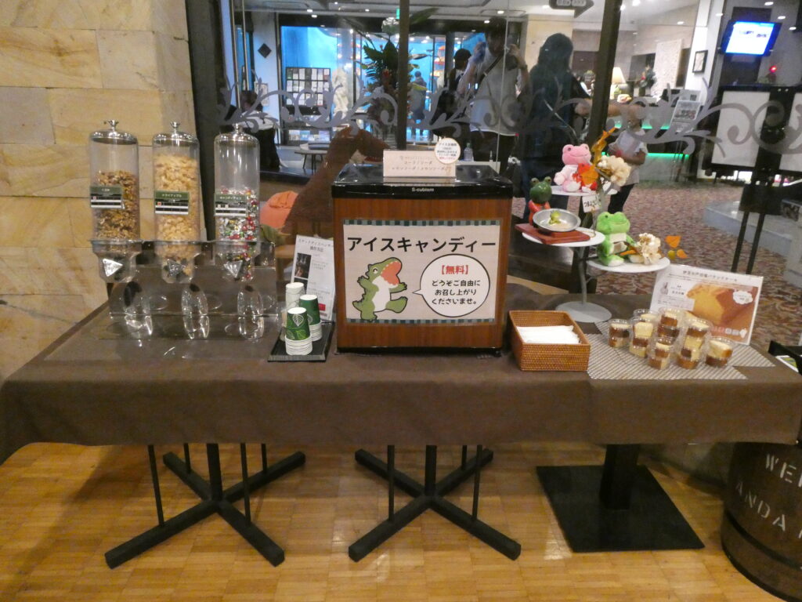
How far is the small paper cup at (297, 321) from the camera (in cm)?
158.5
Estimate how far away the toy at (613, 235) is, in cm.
176.2
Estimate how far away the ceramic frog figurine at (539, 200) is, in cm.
180.5
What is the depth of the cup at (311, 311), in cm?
167.9
